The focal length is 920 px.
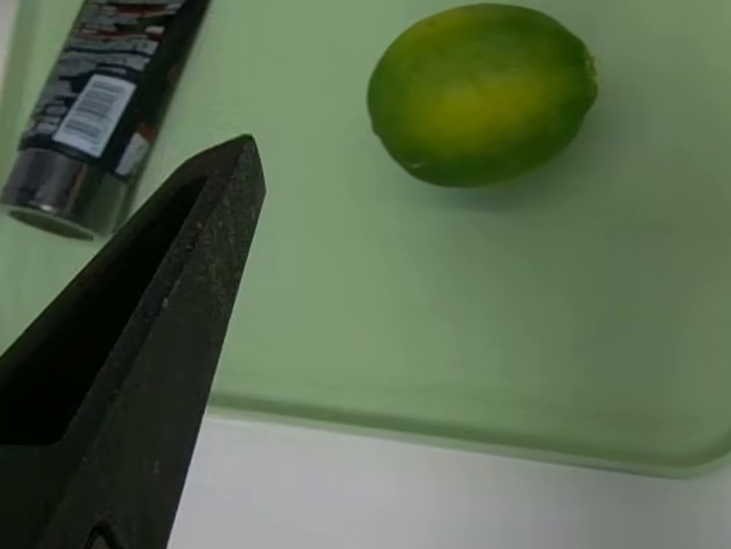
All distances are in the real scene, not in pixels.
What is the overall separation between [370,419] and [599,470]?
0.317 feet

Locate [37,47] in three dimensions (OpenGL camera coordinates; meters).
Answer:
(-0.165, 0.117, -0.499)

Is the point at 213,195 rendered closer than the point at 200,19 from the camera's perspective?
Yes

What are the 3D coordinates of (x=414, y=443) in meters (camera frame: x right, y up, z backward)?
(0.021, -0.066, -0.369)

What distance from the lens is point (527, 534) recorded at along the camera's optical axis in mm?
342

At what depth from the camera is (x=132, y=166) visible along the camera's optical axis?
438mm

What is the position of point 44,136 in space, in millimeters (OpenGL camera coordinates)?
(-135, 60, -423)

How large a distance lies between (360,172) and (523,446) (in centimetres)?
13.4

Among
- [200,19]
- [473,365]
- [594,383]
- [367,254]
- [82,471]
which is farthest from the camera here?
[200,19]

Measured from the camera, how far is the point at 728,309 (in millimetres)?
314

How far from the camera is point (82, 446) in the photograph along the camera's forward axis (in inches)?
3.06

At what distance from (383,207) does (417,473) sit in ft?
0.355

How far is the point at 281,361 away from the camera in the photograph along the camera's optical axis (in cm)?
40.4

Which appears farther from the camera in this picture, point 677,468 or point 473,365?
point 473,365

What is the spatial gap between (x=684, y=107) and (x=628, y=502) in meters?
0.147

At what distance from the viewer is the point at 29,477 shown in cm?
7.5

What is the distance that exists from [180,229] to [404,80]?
227 mm

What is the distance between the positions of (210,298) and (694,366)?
9.90 inches

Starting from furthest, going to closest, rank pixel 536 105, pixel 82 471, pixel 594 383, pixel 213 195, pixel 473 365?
pixel 473 365 > pixel 594 383 > pixel 536 105 > pixel 213 195 > pixel 82 471

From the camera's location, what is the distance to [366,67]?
401 millimetres

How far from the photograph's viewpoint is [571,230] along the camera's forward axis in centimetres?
34.6

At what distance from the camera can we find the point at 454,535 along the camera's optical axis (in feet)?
1.168

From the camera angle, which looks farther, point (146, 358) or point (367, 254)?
point (367, 254)
